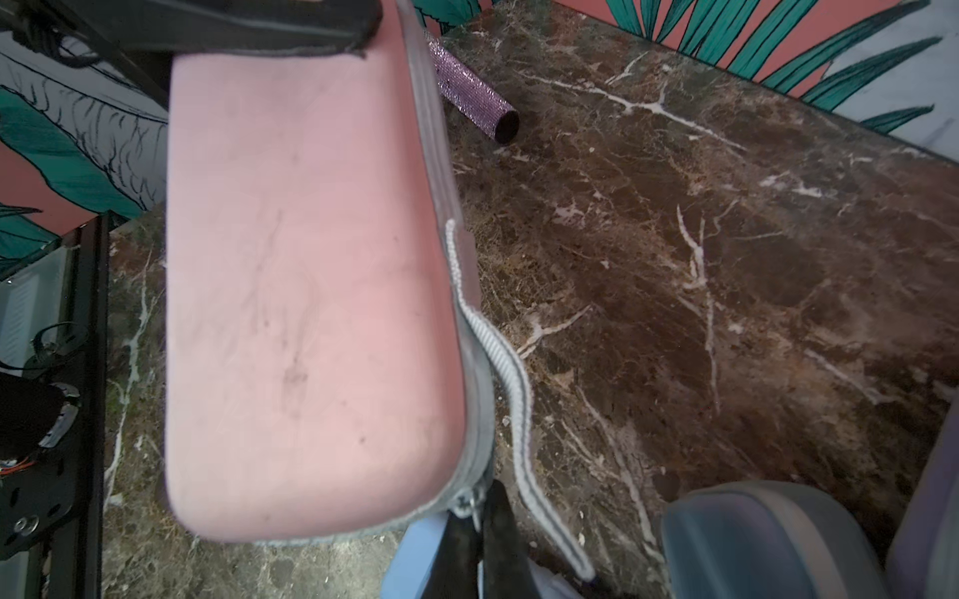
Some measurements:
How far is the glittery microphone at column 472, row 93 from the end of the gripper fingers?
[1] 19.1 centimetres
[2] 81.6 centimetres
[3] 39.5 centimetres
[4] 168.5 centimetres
3
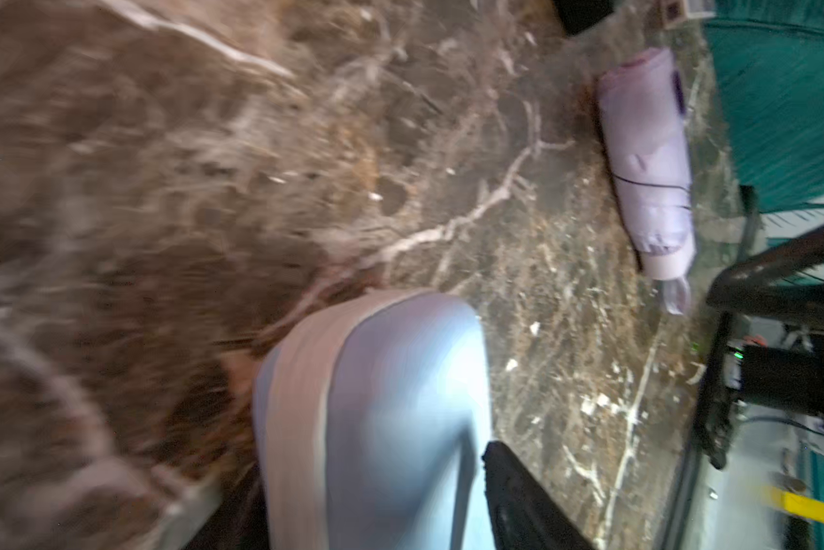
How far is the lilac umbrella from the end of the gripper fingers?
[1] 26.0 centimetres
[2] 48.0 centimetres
1
